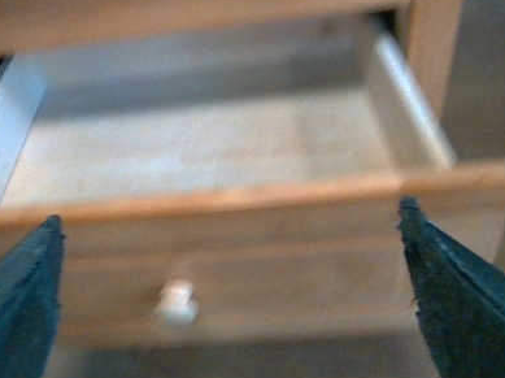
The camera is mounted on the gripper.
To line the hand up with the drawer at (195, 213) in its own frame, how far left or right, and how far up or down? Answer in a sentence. Move 0.2 cm left and 11.0 cm down.
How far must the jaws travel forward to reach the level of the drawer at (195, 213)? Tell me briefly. About 13.1 cm along the axis.
